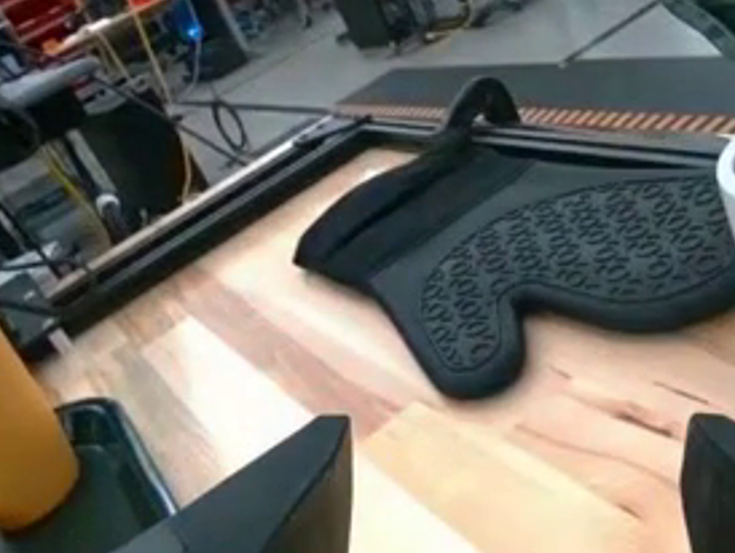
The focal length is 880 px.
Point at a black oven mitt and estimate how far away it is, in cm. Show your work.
Position in the image: (486, 234)
Opposite edges: (349, 284), (676, 169)
Size in the image = sqrt((676 - 349)**2 + (284 - 169)**2) = 347 px
Actual size ~ 19.9 cm
Depth = focal length * actual size / size in the image = 880 * 19.9 / 347 = 50.5 cm
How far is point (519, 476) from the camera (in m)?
0.343
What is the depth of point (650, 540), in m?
0.290
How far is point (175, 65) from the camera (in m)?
4.919
